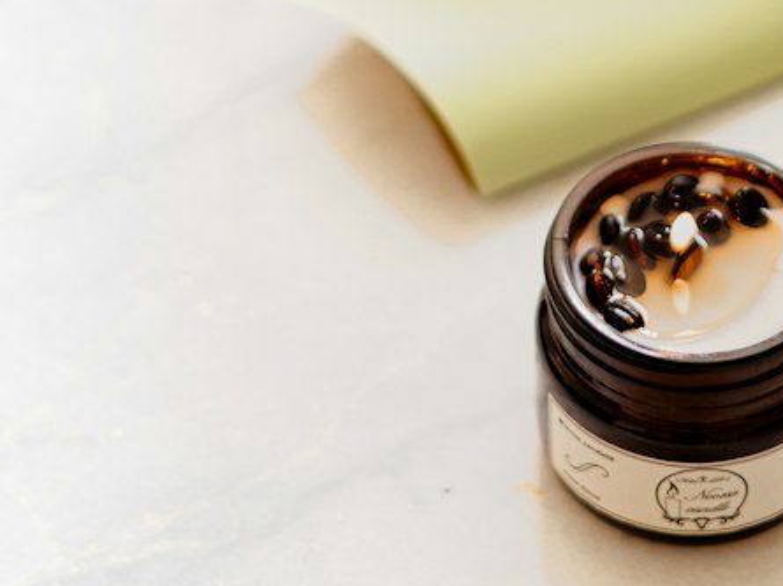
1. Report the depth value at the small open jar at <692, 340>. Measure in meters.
roughly 0.644 meters
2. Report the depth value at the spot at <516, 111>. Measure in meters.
roughly 0.751 meters
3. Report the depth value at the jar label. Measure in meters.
roughly 0.652 meters
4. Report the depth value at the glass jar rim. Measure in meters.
roughly 0.679 meters
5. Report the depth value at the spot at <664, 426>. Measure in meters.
roughly 0.645 meters
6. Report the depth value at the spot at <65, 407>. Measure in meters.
roughly 0.702 meters
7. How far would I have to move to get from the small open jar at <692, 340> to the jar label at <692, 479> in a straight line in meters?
roughly 0.030 meters
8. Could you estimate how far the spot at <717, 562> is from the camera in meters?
roughly 0.670 meters
